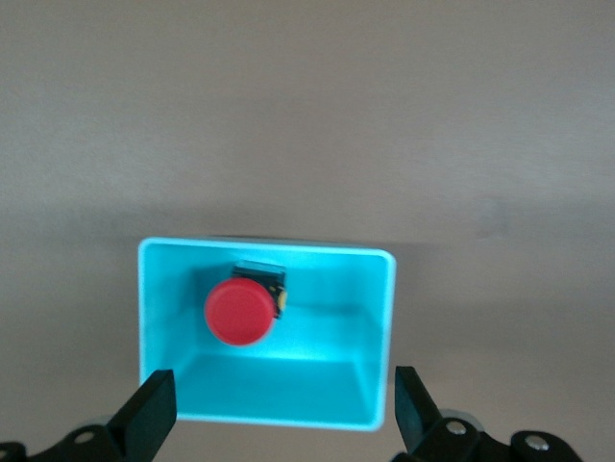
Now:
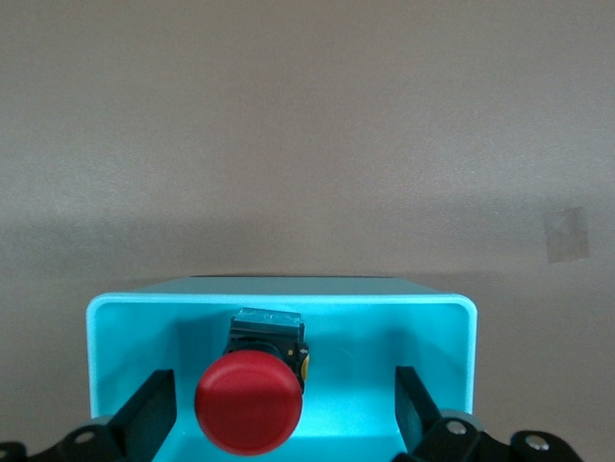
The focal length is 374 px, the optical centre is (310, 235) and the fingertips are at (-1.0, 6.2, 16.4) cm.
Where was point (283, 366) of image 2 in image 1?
[262, 290]
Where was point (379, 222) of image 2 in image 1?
[346, 202]
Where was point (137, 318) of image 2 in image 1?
[168, 260]
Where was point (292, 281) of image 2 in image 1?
[278, 241]
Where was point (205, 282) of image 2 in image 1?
[216, 237]
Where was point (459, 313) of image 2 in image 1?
[382, 262]
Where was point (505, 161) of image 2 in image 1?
[445, 159]
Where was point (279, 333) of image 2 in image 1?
[265, 275]
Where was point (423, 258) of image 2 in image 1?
[379, 230]
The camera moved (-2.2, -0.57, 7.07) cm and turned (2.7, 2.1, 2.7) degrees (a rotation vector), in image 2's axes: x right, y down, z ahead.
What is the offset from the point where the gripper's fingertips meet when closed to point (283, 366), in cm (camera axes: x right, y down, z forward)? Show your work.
In image 1: (262, 290)
Lens distortion: small
Corrected for the turn = (262, 290) rotated by (-2.7, -2.1, -2.7) degrees = (251, 311)
Disparity in y = 311 - 366 = -55 px
Pixels from centre = 311 - 235 = 76 px
Depth = (focal length * move down - pixels from centre * move ahead) / disparity = (374 * (-0.57) - 76 * 7.07) / (-55) = (-213.18 - 537.32) / (-55) = -750.5 / (-55) = 13.6 cm
Right of the camera = (x - centre x) * depth / focal length = (283 - 310) * 13.6 / 374 = -1.0 cm
Down from the camera = (y - centre y) * depth / focal length = (366 - 235) * 13.6 / 374 = 4.8 cm
From the fingertips = (right, down, depth) - fingertips = (-1.0, 4.8, 13.6) - (-1.0, 6.2, 16.4) = (0.0, -1.4, -2.8) cm
Is that point where the fingertips would close? maybe
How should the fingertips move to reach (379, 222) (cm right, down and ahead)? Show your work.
In image 1: (346, 202)
Lens distortion: small
Corrected for the turn = (346, 202) rotated by (-2.7, -2.1, -2.7) degrees = (331, 218)
Disparity in x = 331 - 379 = -48 px
Pixels from centre = 331 - 310 = 21 px
Depth = (focal length * move right - pixels from centre * move ahead) / disparity = (374 * (-2.2) - 21 * 7.07) / (-48) = (-822.8 - 148.47) / (-48) = -971.27 / (-48) = 20.2 cm
Right of the camera = (x - centre x) * depth / focal length = (379 - 310) * 20.2 / 374 = 3.7 cm
Down from the camera = (y - centre y) * depth / focal length = (222 - 235) * 20.2 / 374 = -0.7 cm
From the fingertips = (right, down, depth) - fingertips = (3.7, -0.7, 20.2) - (-1.0, 6.2, 16.4) = (4.7, -6.9, 3.8) cm
Is that point where the fingertips would close? no
